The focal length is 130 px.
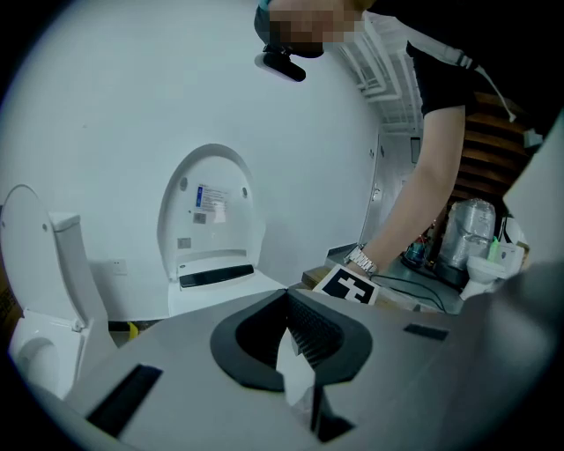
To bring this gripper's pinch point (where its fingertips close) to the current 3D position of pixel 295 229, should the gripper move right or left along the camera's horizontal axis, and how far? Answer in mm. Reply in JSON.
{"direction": "right", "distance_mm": 87}

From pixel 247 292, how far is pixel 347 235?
1522mm

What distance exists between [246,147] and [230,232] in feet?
1.43

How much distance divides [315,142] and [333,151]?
10.08 inches

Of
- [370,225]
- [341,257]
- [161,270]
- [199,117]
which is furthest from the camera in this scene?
[370,225]

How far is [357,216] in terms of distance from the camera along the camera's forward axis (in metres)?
1.69

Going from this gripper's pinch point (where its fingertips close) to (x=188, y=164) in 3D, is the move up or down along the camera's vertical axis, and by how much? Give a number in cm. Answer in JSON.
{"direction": "up", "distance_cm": 28.0}

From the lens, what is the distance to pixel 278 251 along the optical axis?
0.93 meters

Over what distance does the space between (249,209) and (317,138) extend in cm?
77.3

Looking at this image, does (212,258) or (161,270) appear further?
(212,258)

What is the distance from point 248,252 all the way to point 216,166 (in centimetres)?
41.6

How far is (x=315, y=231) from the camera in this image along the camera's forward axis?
45.42 inches

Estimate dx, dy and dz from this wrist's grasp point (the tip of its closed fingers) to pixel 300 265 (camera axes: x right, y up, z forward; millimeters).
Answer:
(152, -312, 1034)

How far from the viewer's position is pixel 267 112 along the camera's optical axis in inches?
24.24

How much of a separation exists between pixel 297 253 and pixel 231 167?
2.610ft

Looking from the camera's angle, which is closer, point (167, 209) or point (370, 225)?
point (167, 209)

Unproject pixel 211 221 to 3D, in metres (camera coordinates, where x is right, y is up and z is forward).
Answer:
(-0.291, 0.012, 0.507)

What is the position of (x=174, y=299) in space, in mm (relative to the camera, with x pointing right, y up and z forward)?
(-357, -250, 333)

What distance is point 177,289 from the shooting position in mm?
358

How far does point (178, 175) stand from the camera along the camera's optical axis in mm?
387

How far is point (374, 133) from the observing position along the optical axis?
1.58m

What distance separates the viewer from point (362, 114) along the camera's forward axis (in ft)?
4.18

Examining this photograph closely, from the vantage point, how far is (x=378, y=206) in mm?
2243

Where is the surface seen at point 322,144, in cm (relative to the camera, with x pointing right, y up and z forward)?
(32.0, 63.8, 94.9)

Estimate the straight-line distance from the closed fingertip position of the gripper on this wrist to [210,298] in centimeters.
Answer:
43.1

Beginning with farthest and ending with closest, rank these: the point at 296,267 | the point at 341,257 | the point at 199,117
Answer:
1. the point at 341,257
2. the point at 296,267
3. the point at 199,117

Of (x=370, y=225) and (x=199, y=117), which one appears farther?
(x=370, y=225)
